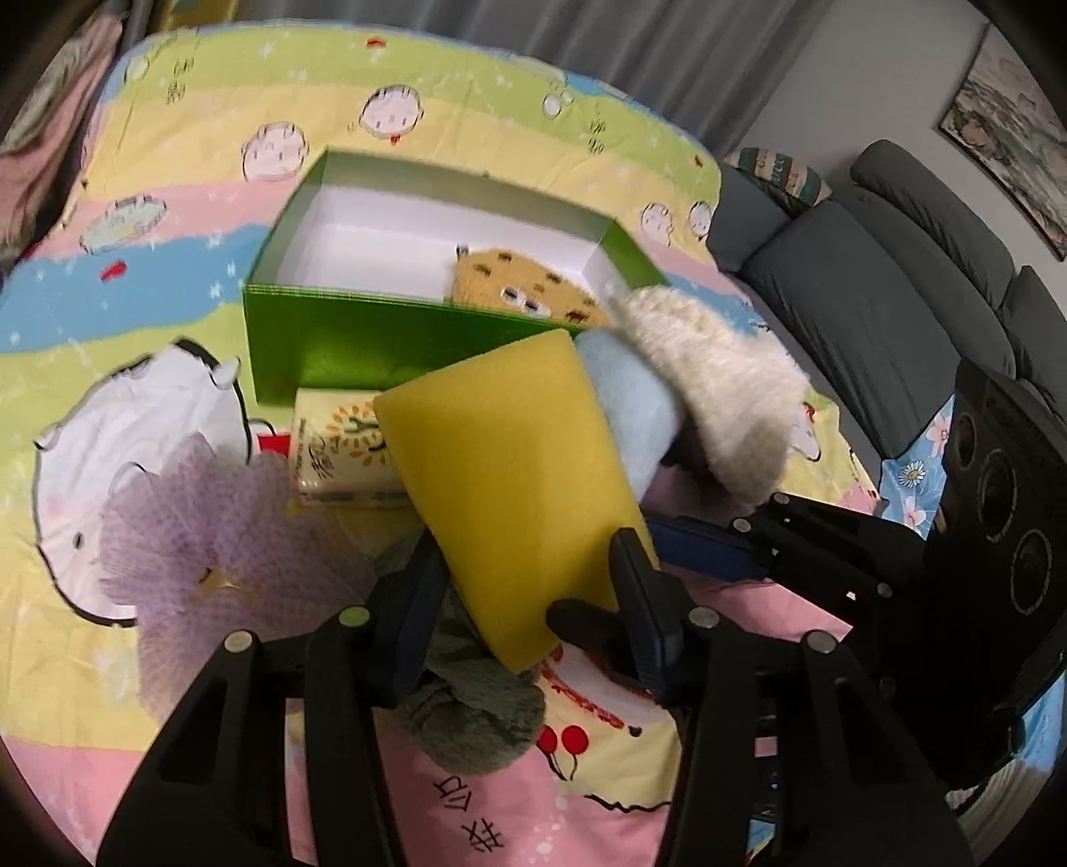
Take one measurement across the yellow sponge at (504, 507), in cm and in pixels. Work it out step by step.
True size: about 5.8 cm
Endpoints: (436, 539), (618, 457)
Size in the image = sqrt((618 - 436)^2 + (539 - 457)^2) = 200 px
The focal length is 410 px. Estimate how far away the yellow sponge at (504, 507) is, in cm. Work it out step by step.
Distance = focal length * true size / size in the image = 410 * 5.8 / 200 = 11.9 cm
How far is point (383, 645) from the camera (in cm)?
7.0
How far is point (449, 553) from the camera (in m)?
0.105
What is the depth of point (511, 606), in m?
0.109
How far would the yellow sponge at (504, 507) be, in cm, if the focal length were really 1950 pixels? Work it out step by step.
Distance = focal length * true size / size in the image = 1950 * 5.8 / 200 = 56.5 cm
